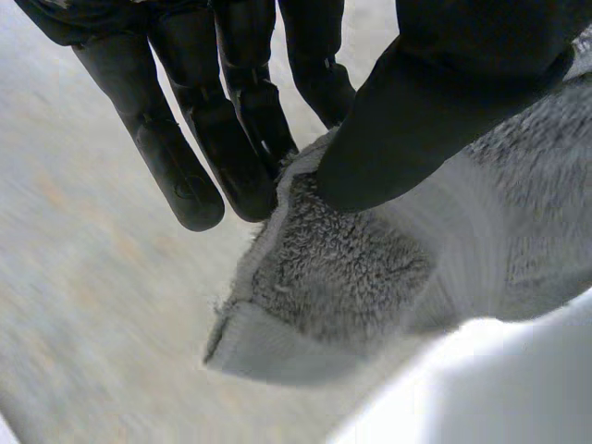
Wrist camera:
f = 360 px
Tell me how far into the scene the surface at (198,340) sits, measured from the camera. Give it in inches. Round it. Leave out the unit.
22
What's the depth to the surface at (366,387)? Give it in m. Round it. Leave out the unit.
0.59
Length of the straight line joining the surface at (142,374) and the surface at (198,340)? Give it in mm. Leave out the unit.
94
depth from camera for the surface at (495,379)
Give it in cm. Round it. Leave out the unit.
43
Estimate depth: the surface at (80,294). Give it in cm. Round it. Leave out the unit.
56
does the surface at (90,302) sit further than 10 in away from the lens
yes
